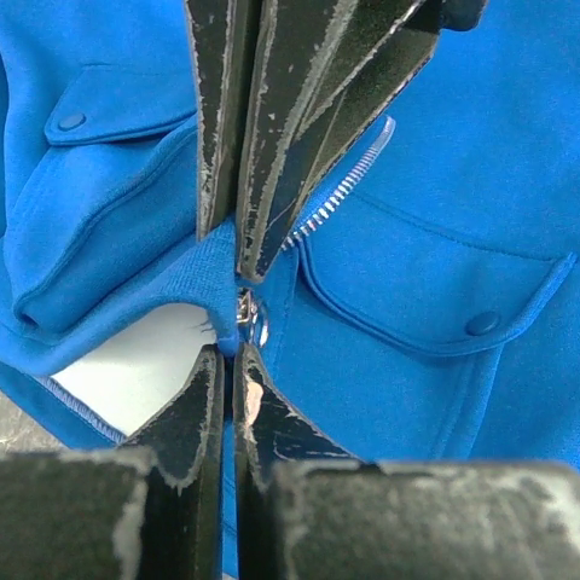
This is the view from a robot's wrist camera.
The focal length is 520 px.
Operator: depth from camera for the flap pocket at (441, 293)
(in centimeters) Answer in a sentence.
Robot: The image puts the flap pocket at (441, 293) at a depth of 27.0 cm.
Operator: Checking: how far is the jacket at (502, 305) from my camera right now? (in centimeters) Answer in a sentence.
Robot: From the viewpoint of this photo, the jacket at (502, 305) is 24.5 cm away.
Operator: What's the span of the flap pocket at (441, 293) along its longest direction? (in centimeters) Answer in a sentence.
Robot: The longest visible dimension of the flap pocket at (441, 293) is 11.7 cm.
